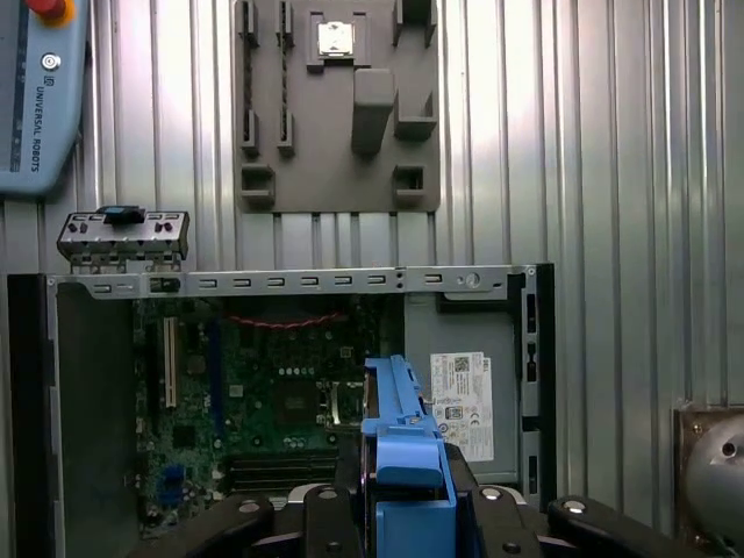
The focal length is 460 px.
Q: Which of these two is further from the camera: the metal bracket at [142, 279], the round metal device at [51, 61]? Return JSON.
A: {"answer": "round metal device"}
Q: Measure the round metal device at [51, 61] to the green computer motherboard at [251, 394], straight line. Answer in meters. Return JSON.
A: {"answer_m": 0.37}
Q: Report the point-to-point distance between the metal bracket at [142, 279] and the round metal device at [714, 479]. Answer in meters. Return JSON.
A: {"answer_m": 0.55}
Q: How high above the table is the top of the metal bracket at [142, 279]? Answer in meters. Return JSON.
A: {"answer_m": 0.17}
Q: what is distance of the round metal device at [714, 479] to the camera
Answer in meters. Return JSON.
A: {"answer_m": 0.46}
